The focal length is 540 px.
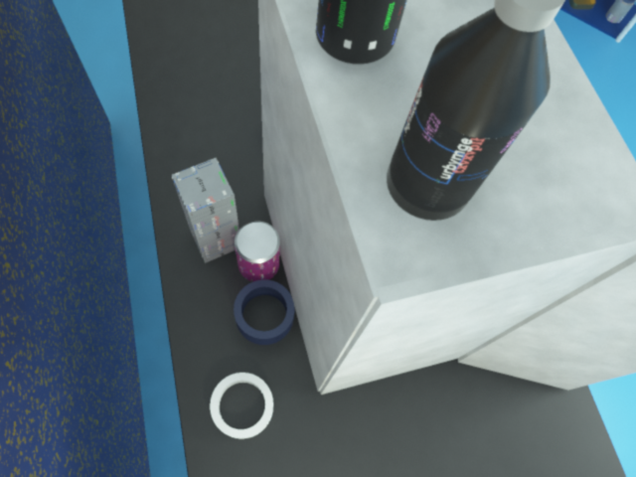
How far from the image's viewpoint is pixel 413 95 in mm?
477

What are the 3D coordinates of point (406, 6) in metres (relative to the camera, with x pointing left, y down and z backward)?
(-0.083, -0.218, -0.517)

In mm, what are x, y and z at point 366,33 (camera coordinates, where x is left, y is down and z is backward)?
(-39, -167, -445)

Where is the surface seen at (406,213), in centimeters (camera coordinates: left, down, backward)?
(-7.0, -2.0, -43.2)

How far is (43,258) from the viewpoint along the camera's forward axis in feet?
3.21

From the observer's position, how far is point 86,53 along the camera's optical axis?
2.06 m

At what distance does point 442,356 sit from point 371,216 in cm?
48.7

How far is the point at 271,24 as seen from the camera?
0.56m

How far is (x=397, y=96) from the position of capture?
1.560ft

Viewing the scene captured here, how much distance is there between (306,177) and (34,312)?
599 mm

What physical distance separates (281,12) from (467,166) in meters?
0.26

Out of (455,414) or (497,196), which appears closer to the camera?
(497,196)

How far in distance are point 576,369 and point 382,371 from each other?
0.28 meters

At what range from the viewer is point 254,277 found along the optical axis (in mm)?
936

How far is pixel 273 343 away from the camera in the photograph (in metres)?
0.93

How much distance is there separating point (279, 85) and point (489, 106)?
33.2 centimetres

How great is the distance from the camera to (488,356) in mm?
861

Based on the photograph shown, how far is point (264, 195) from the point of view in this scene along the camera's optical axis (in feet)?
3.37

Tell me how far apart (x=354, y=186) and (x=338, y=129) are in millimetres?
55
